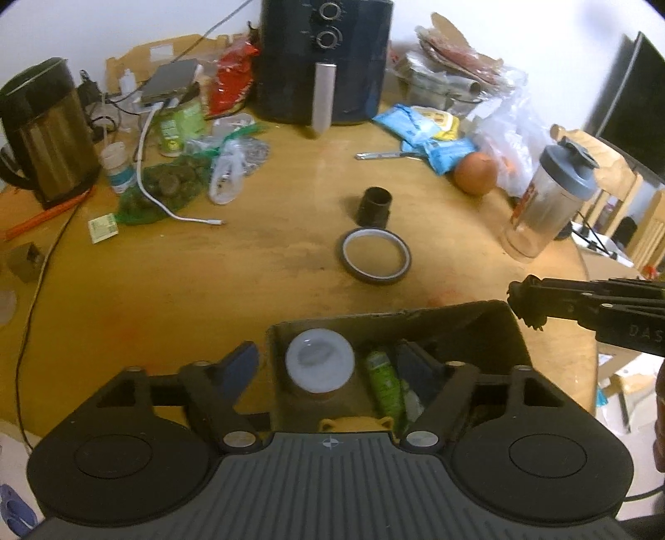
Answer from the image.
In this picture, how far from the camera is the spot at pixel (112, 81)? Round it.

About 0.61 m.

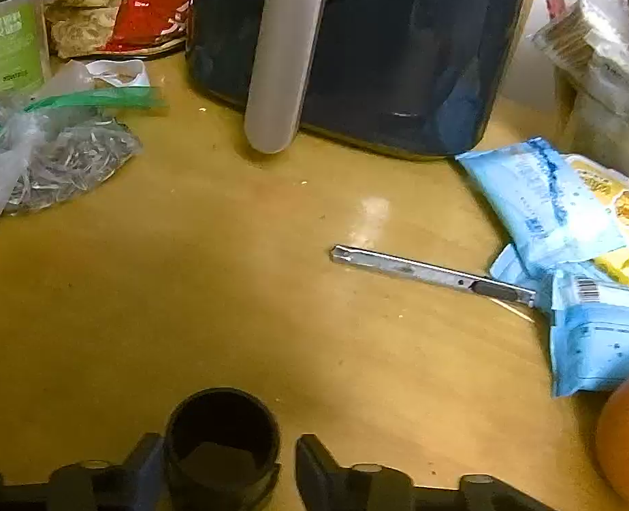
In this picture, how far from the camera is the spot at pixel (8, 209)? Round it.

About 0.27 m.

